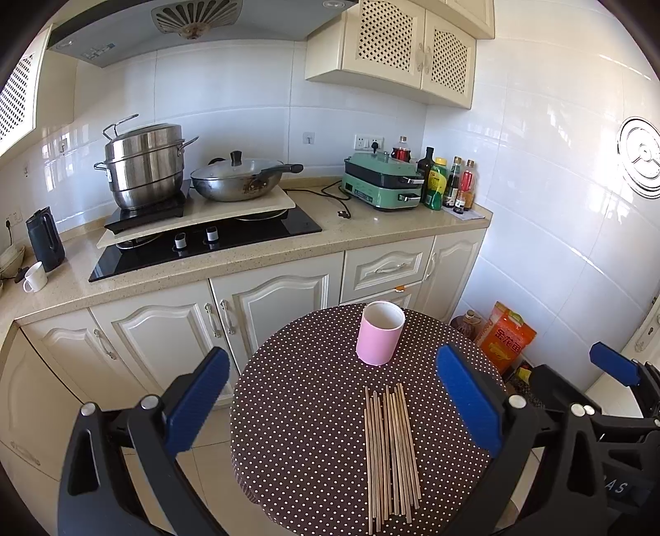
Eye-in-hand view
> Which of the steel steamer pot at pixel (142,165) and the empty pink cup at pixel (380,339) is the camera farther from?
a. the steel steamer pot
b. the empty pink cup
a
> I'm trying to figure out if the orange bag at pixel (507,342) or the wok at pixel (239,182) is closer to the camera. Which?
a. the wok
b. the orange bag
a
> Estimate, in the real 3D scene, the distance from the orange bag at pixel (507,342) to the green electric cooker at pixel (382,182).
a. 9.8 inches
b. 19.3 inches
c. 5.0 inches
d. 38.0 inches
d
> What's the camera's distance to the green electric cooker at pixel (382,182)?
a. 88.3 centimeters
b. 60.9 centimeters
a
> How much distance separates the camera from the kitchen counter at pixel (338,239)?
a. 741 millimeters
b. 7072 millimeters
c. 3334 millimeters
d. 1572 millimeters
a
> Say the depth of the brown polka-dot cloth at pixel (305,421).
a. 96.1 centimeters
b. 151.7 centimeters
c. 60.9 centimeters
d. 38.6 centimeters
d
